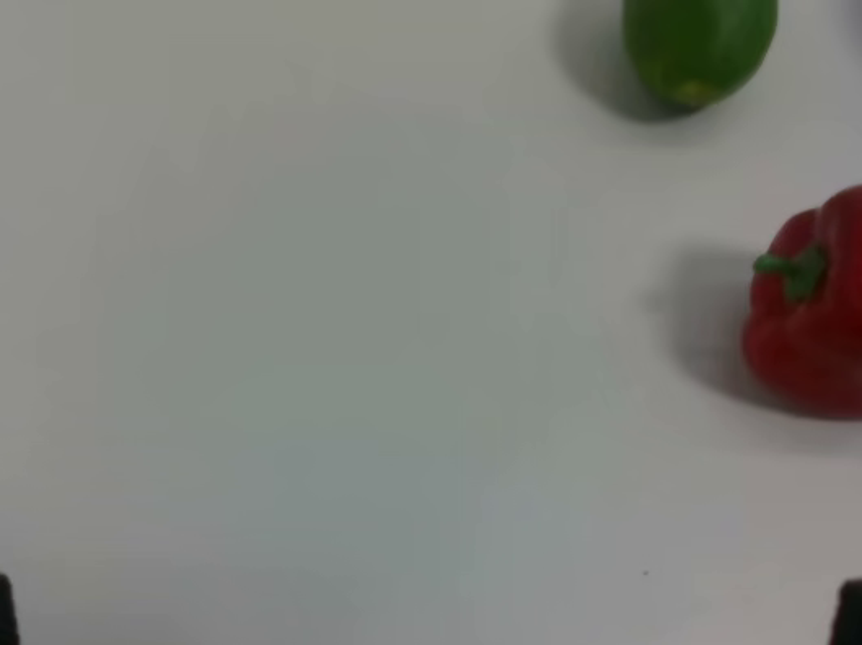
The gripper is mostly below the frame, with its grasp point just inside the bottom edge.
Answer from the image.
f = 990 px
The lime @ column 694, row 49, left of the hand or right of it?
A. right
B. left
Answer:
A. right
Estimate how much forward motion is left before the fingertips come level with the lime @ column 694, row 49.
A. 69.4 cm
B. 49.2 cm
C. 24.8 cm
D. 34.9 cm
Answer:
D. 34.9 cm
